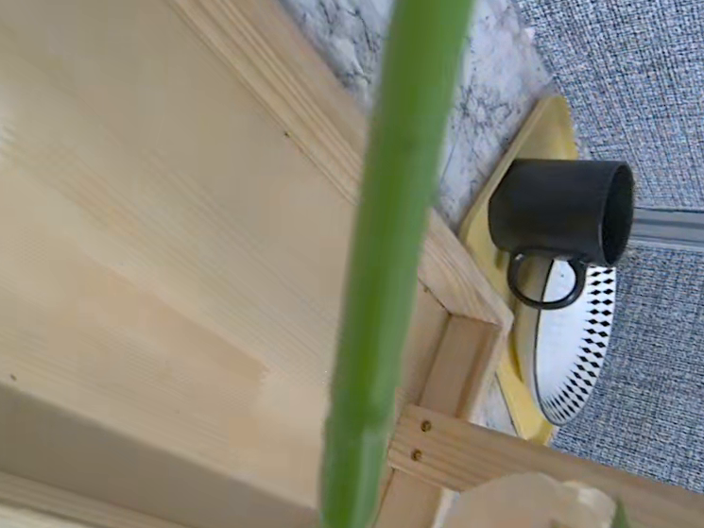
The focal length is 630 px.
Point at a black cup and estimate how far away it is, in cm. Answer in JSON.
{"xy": [563, 205], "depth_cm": 49.8}
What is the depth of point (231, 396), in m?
0.36
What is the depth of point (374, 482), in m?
0.07
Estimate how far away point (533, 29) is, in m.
0.59
